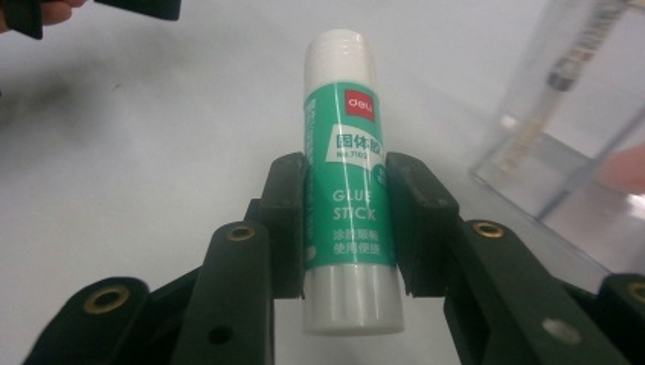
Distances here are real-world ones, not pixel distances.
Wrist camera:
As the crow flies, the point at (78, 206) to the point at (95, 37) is 18.0 cm.
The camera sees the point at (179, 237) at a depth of 17.1 cm.
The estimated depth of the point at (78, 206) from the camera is 18.5 cm.
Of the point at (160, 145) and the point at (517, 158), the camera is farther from the point at (160, 145).
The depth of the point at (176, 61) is 25.8 cm.
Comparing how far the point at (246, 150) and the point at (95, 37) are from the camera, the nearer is the point at (246, 150).
